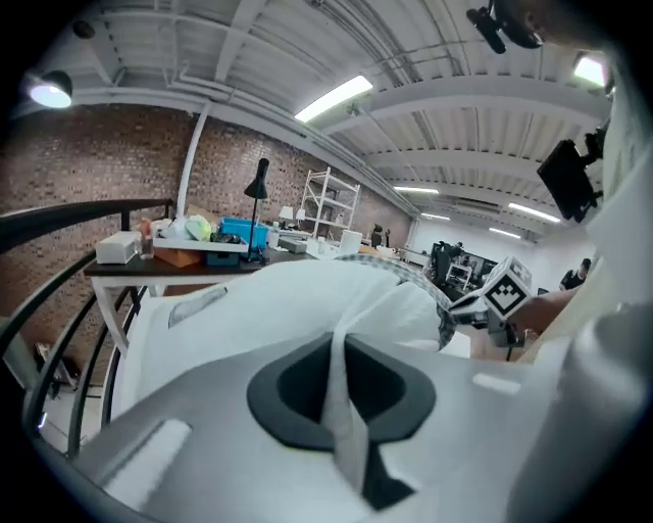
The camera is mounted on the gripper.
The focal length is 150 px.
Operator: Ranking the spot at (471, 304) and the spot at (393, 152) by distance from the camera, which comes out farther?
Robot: The spot at (393, 152).
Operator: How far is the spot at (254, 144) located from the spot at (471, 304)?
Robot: Approx. 3.22 m.
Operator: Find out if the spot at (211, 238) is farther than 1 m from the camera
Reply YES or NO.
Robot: NO.
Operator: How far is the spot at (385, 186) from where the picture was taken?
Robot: Approx. 4.37 m.
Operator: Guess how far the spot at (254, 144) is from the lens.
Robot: Approx. 2.15 m.
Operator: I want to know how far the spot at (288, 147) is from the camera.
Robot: Approx. 2.55 m.
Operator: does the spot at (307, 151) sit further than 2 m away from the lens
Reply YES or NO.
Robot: YES.
